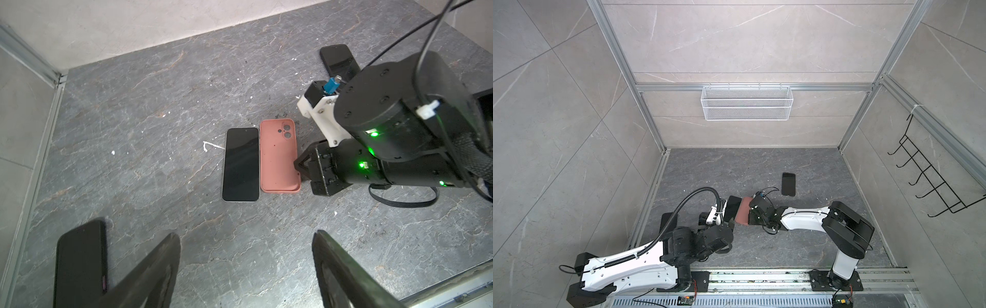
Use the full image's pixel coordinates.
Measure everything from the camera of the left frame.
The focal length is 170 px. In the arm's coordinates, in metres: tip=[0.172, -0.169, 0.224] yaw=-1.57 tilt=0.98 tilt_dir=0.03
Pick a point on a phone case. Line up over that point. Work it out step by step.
Phone case: pixel (279, 159)
Where the gripper would land: (249, 249)
Offset right in the picture ≈ 0.061 m
Offset up in the picture ≈ 0.147 m
Picture right, in the arm's axes = (cos(yaw), sin(yaw)) = (cos(-1.57), sin(-1.57)) = (0.001, -1.000)
Picture up, in the arm's axes = (-sin(yaw), cos(yaw)) = (1.000, 0.001)
Move = offset right × picture right + offset up × picture up = 0.061 × (0.001, -1.000) + 0.147 × (1.000, 0.001) = (0.147, -0.061) m
New position = tip + move = (0.172, -0.169) + (0.147, -0.061) = (0.319, -0.230) m
Distance to move = √(0.147² + (-0.061)²) = 0.159 m
Lined up to begin with (within 0.02 m)? 0.159 ≥ 0.02, so no
